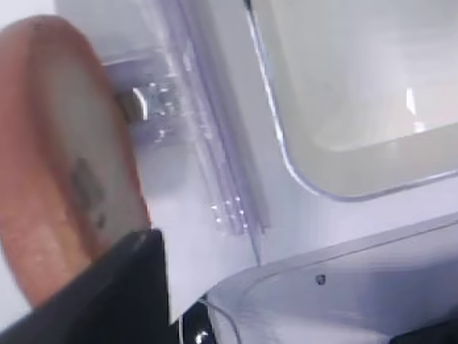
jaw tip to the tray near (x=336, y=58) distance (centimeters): 14.0
